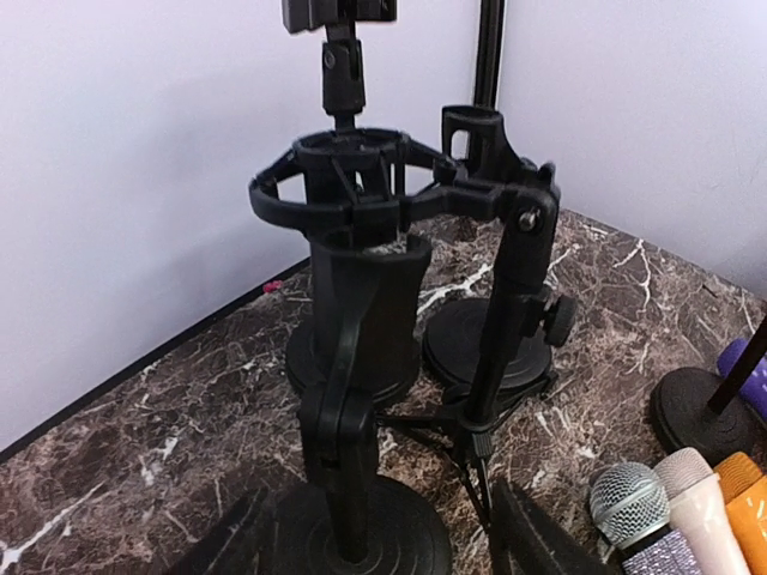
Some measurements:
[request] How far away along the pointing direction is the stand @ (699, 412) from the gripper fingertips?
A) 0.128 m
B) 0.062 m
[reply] A
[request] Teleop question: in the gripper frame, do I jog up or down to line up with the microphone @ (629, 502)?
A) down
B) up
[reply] A
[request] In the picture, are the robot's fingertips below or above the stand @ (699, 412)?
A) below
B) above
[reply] A
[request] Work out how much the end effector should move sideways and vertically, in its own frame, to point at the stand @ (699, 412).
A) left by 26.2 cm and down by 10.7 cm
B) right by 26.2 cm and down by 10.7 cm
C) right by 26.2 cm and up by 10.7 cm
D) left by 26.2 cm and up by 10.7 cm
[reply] B
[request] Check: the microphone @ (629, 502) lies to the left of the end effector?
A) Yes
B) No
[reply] B
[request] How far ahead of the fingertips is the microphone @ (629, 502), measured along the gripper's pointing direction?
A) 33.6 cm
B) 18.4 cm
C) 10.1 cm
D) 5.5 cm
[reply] D
